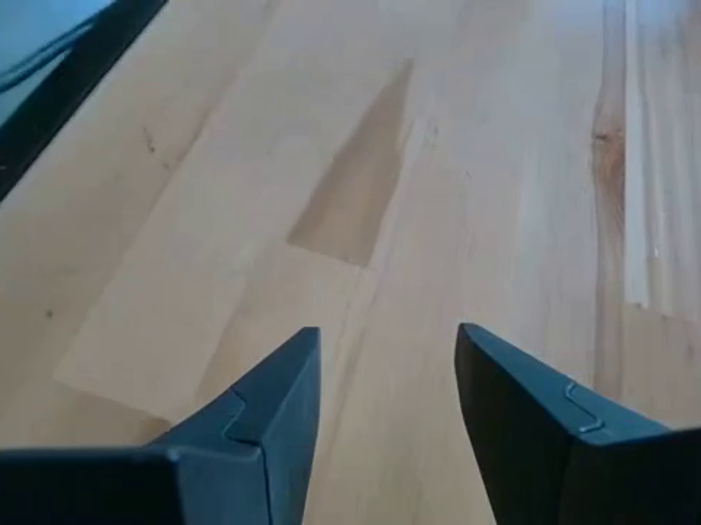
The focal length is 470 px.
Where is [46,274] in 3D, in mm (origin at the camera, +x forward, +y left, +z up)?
(153, 101, -4)

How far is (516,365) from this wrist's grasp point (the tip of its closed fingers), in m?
0.04

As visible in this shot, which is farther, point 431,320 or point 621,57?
point 621,57

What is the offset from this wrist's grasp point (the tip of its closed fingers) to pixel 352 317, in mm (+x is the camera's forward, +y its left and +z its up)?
(49, 8, 0)

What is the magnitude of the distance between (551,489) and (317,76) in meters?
0.19

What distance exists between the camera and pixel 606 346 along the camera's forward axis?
16.5 centimetres

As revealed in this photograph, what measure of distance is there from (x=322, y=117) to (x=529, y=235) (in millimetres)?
98

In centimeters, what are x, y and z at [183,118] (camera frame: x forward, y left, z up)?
(19.1, 6.8, 5.9)

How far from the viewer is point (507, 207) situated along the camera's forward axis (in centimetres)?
18.9

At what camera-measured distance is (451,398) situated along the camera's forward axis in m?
0.15

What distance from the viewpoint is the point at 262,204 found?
0.17 m

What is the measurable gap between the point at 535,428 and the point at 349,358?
8.9 centimetres

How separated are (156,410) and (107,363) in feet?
0.07

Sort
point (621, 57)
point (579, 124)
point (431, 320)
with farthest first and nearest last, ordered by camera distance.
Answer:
point (621, 57) > point (579, 124) > point (431, 320)

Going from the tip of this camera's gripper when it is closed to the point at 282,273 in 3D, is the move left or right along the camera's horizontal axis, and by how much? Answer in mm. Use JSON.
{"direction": "left", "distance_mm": 32}

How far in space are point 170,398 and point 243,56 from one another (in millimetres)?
154

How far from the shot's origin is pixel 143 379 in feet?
0.46

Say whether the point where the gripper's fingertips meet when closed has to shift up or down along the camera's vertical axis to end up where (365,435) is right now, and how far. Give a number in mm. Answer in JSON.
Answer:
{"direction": "down", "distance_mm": 33}

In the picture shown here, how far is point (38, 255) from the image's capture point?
0.15m

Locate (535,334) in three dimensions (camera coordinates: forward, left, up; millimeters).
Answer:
(164, -64, -25)

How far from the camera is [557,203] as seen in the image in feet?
0.63

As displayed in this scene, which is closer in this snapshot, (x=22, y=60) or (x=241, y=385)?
(x=241, y=385)

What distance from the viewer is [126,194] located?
0.17 metres

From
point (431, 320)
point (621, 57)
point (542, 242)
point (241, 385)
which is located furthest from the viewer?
point (621, 57)

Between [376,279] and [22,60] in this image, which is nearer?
[376,279]

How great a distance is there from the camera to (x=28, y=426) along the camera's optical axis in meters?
0.13

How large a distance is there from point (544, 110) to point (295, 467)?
0.662ft
